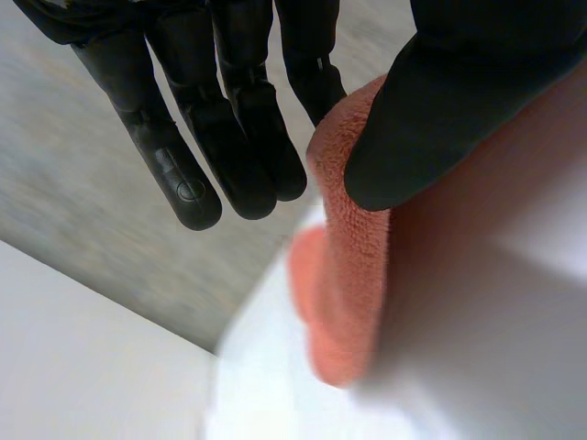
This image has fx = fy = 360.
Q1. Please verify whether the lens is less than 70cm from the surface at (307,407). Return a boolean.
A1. true

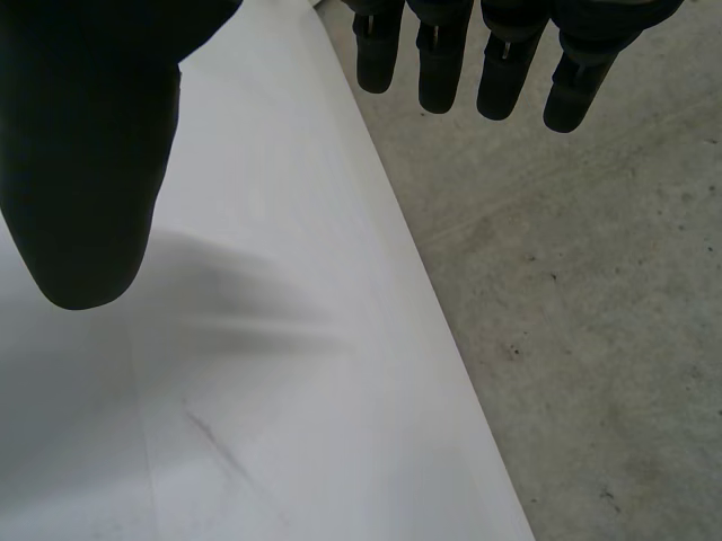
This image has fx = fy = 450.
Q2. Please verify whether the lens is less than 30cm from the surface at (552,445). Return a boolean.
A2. false

